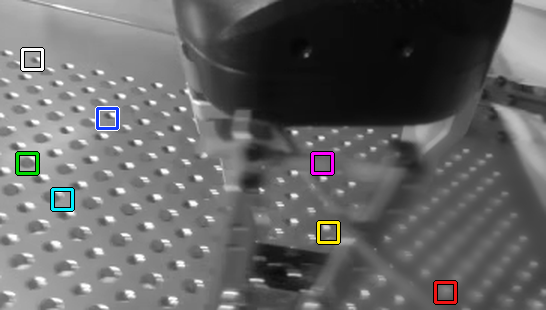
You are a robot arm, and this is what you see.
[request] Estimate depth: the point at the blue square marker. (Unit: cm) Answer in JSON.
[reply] {"estimate_cm": 30.1}
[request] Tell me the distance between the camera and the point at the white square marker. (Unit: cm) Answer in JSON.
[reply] {"estimate_cm": 32.2}
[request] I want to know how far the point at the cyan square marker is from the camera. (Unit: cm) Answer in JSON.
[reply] {"estimate_cm": 24.9}
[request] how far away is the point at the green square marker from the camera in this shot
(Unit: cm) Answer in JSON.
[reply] {"estimate_cm": 26.1}
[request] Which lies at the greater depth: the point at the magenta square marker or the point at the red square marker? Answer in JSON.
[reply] {"estimate": "point at the red square marker"}
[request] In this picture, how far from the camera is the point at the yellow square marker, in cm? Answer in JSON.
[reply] {"estimate_cm": 27.2}
